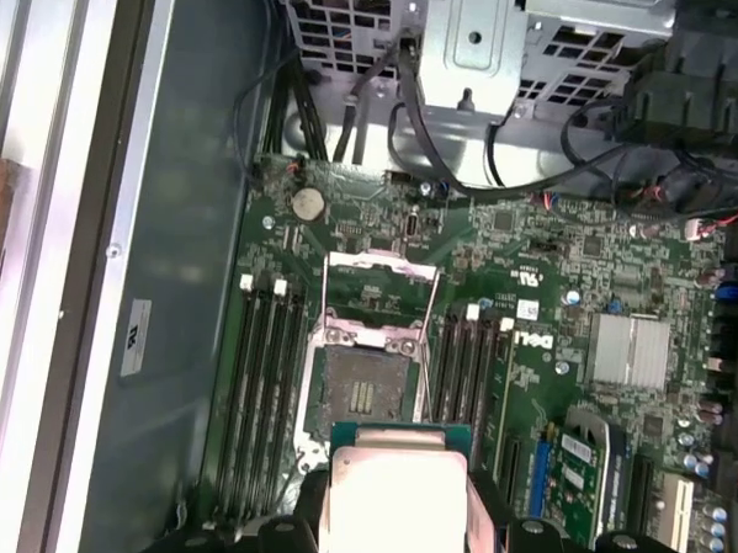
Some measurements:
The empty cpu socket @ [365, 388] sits 29.8 centimeters from the camera.
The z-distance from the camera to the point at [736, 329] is 28.9 centimeters.
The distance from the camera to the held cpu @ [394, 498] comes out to 14.9 centimeters.
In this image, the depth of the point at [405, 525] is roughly 14.9 centimeters.
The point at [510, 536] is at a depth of 10.5 centimeters.
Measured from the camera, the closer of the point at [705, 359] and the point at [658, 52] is the point at [658, 52].
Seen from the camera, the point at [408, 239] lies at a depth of 30.9 centimeters.
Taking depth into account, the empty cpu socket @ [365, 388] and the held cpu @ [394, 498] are 15.0 centimeters apart.
